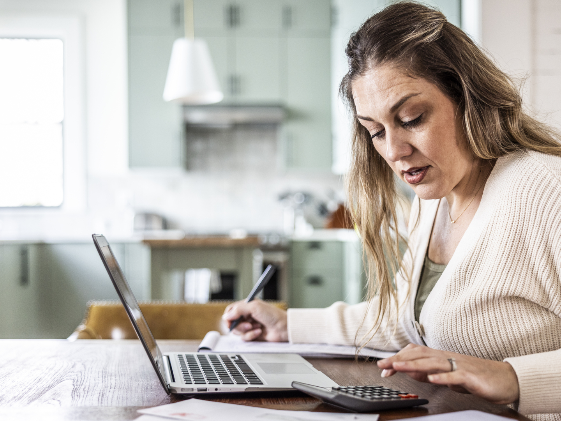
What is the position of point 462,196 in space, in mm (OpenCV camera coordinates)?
(379, -29, 1184)

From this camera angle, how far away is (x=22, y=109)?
507 cm

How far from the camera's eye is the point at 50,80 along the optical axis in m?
5.07

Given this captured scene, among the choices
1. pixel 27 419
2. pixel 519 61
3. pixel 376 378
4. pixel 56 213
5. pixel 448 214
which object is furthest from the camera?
pixel 56 213

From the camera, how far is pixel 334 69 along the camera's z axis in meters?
4.76

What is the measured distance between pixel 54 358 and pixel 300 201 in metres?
3.89

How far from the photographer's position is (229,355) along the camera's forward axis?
1.07m

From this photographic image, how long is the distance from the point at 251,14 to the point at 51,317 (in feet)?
9.54

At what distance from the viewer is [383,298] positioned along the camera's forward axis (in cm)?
117

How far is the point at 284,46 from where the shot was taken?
15.8ft

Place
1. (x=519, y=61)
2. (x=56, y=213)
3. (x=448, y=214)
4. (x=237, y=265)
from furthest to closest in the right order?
(x=56, y=213)
(x=237, y=265)
(x=519, y=61)
(x=448, y=214)

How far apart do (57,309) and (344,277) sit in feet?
7.30

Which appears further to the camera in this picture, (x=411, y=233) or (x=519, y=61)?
(x=519, y=61)

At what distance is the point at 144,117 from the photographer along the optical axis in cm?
472

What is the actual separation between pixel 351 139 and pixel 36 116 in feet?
14.7

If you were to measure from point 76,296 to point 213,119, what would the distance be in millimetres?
1776

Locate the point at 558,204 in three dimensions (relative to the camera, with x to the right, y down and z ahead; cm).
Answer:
(43, -1, 88)

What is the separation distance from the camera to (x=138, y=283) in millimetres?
4456

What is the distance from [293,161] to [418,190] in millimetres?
3772

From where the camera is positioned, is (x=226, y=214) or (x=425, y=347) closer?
(x=425, y=347)

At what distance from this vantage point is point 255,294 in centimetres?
130

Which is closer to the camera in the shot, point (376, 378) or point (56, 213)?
point (376, 378)

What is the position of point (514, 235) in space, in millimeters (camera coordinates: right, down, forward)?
(379, 41, 920)
